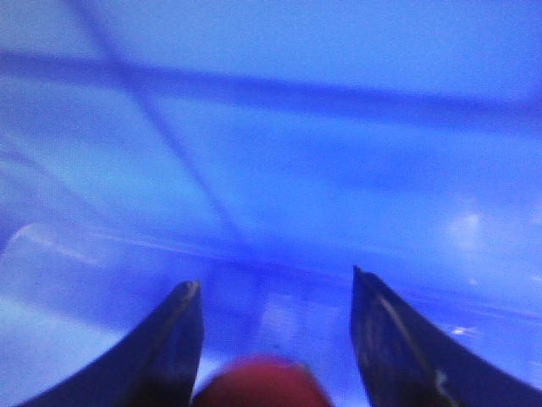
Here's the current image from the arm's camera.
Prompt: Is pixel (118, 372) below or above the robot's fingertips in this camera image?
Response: In the camera image, pixel (118, 372) is below the robot's fingertips.

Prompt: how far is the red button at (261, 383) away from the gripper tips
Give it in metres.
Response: My estimate: 0.020 metres.

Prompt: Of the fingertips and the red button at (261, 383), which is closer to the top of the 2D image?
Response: The fingertips are closer to the top edge than the red button at (261, 383).

